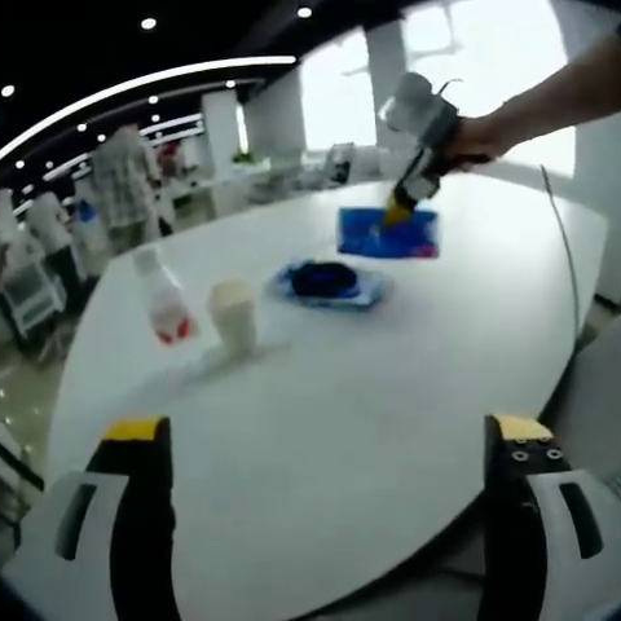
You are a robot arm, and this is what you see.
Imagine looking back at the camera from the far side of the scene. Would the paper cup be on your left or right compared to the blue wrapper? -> right
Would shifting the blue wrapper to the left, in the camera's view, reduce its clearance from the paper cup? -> yes
